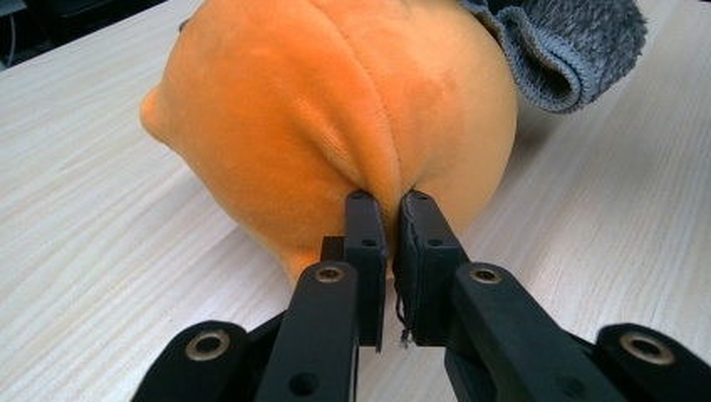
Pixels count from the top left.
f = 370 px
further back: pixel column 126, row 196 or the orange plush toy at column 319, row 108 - Pixel column 126, row 196.
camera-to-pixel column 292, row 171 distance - 93 millimetres.
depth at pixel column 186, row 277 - 167 millimetres.
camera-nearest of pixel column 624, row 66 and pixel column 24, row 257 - Pixel column 624, row 66.
